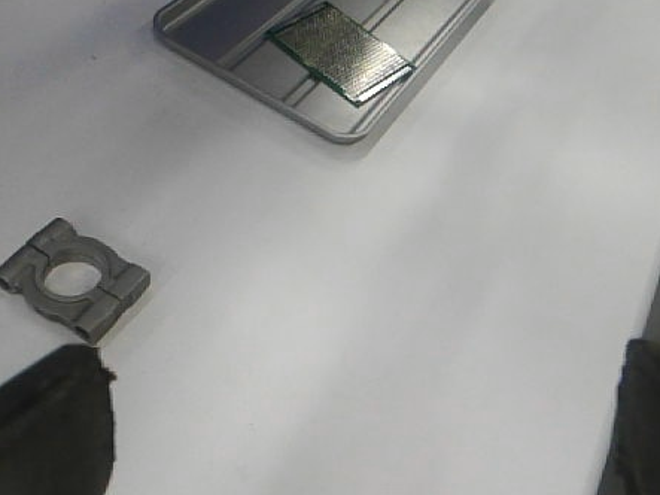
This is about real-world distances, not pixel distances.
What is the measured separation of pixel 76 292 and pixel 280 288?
0.091 metres

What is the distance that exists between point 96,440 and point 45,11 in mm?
392

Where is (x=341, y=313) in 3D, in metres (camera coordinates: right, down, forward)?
(0.006, 0.032, 0.351)

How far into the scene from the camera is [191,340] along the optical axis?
328mm

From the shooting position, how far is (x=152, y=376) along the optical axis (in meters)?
0.314

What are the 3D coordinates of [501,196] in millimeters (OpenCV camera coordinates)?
(99, -30, 420)

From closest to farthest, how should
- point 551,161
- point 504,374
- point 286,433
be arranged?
point 286,433, point 504,374, point 551,161

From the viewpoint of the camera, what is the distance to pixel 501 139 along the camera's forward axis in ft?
1.470

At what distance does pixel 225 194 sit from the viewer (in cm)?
37.9

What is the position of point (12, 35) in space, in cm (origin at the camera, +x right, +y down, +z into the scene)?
(-17.7, -11.9, 41.4)

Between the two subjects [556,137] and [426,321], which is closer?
[426,321]

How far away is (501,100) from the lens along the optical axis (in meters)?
0.471

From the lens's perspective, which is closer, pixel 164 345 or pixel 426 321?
pixel 164 345

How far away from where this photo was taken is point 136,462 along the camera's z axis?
11.54 inches

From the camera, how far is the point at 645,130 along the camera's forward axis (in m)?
0.481

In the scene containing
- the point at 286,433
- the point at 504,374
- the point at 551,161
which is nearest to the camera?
the point at 286,433

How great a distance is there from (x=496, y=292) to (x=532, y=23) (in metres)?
0.251

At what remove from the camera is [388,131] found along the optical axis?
43.2 centimetres

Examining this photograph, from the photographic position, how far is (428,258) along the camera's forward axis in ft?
1.253

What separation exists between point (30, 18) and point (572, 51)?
360mm

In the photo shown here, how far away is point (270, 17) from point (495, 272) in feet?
0.722

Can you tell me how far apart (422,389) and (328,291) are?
0.065 metres

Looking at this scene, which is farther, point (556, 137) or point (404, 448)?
point (556, 137)
